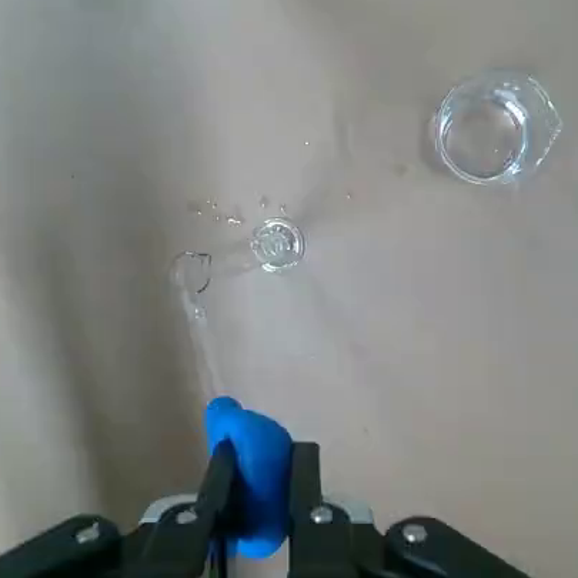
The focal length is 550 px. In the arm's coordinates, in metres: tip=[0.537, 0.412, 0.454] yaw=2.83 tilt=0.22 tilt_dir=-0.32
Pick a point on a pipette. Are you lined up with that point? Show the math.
Pipette: pixel (244, 451)
Spot straight below the gripper: (269, 468)
Error right in the picture ≈ -0.003 m
Error up in the picture ≈ 0.012 m
Picture right, in the arm's axes = (cos(yaw), sin(yaw)) = (cos(2.83), sin(2.83)) = (-0.952, 0.307)
Picture up, in the arm's axes = (-sin(yaw), cos(yaw)) = (-0.307, -0.952)
Move = error right × picture right + error up × picture up = -0.003 × (-0.952, 0.307) + 0.012 × (-0.307, -0.952) = (-0.001, -0.012) m
Target = tip + move = (0.537, 0.412) + (-0.001, -0.012) = (0.536, 0.400) m
Distance to move = √((-0.001)² + (-0.012)²) = 0.012 m
Lined up (within 0.02 m)? 0.012 < 0.02, so yes
